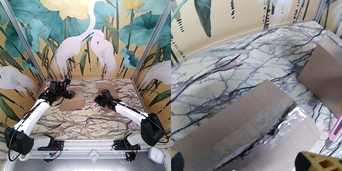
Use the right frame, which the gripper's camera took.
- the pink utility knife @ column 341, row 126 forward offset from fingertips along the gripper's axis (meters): 0.085
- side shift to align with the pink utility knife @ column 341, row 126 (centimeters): right by 22.7
